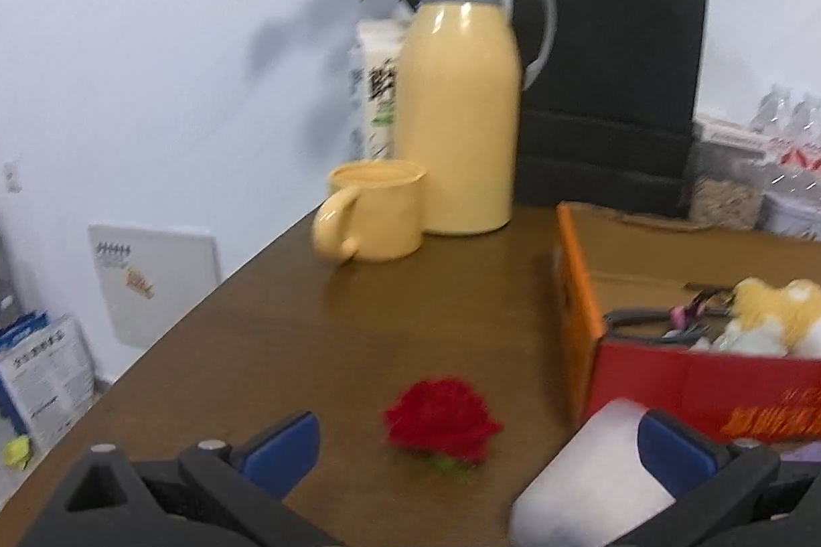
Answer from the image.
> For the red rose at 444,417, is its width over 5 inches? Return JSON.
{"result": false}
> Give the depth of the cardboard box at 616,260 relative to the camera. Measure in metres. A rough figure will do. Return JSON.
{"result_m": 0.45}
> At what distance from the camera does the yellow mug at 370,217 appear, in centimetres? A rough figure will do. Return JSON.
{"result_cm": 45}
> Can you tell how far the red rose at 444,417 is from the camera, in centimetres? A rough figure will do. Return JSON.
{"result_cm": 24}
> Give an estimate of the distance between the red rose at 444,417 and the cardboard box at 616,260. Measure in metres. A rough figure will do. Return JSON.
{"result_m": 0.27}
